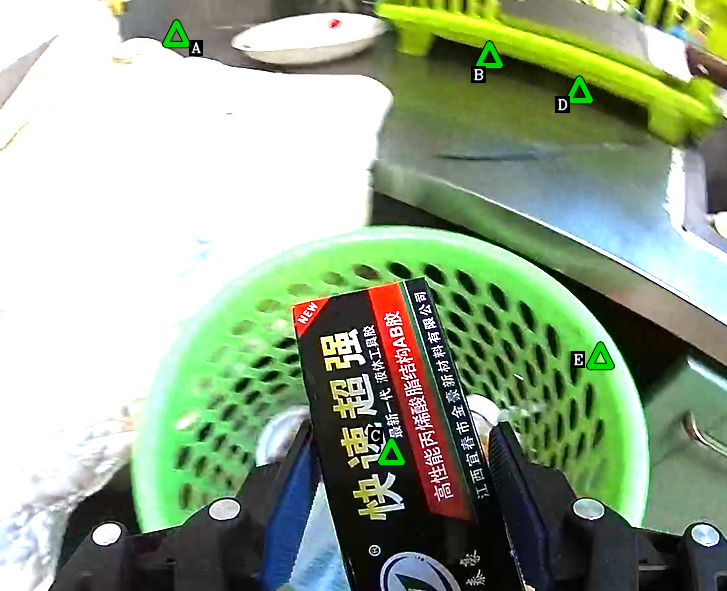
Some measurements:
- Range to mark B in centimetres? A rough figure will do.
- 43cm.
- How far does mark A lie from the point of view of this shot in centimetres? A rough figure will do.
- 59cm.
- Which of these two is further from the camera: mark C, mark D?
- Mark D.
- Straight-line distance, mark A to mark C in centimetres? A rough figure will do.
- 80cm.
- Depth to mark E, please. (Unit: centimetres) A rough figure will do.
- 20cm.
